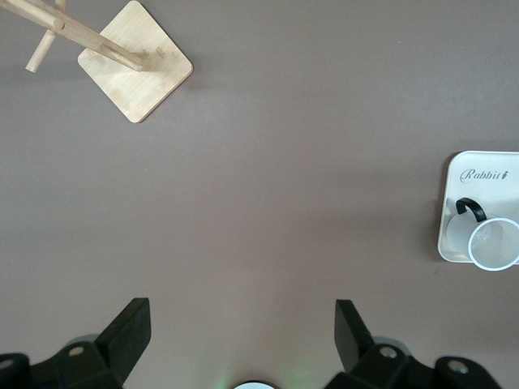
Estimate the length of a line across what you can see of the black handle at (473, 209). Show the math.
Actual size ≈ 5.9 cm
Edge pixels: (455, 203), (485, 214)
Apparent size = sqrt((485 - 455)^2 + (214 - 203)^2) = 32 px
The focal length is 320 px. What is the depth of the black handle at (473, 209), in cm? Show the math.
Distance from the camera = focal length * actual size / apparent size = 320 * 5.9 / 32 = 59.0 cm
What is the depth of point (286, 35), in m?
0.570
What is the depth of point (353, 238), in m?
0.636
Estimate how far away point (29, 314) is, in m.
0.699
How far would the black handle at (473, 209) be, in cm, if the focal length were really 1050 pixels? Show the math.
Distance from the camera = focal length * actual size / apparent size = 1050 * 5.9 / 32 = 193.6 cm
